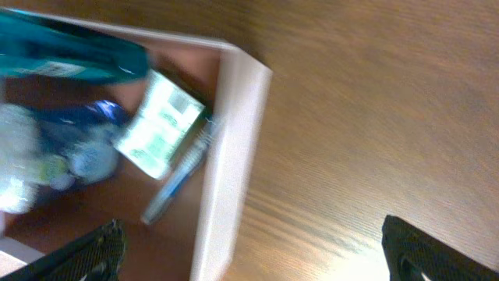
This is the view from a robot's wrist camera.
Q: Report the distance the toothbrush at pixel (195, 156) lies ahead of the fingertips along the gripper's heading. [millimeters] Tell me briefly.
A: About 142 mm along the axis.
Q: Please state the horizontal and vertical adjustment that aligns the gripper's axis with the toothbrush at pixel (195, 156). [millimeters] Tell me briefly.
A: You'd move 51 mm left and 44 mm down.
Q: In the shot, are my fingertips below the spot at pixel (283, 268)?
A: No.
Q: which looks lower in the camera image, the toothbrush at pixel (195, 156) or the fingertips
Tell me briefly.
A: The fingertips are lower in the camera image.
